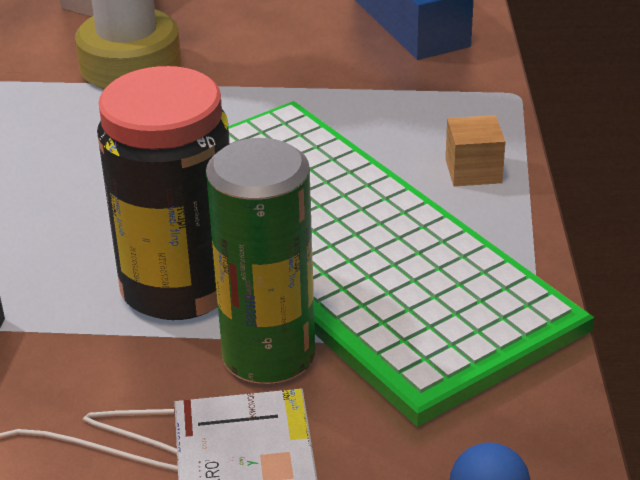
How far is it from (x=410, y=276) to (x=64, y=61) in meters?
0.389

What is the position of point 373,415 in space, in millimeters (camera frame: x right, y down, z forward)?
(29, 95, 726)

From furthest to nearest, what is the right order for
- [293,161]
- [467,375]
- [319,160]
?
[319,160], [467,375], [293,161]

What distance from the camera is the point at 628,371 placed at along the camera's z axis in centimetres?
206.4

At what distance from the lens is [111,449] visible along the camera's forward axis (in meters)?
0.706

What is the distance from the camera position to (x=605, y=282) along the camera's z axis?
2.238 metres

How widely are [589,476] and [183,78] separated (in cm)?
30.7

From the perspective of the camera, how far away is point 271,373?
2.418 ft

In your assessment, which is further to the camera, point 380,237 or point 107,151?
point 380,237

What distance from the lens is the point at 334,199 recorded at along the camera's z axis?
33.88 inches

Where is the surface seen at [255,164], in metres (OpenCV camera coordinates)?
(-0.033, -0.038, 0.682)

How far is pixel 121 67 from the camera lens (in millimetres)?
987

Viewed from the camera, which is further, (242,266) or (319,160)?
(319,160)

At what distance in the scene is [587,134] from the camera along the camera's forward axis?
8.533ft

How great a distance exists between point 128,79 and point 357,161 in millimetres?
199

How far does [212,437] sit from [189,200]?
0.560ft

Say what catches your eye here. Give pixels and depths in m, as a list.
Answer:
- jar [162,187]: 0.728 m
- can [263,258]: 0.689 m

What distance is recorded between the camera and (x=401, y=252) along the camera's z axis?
813 mm
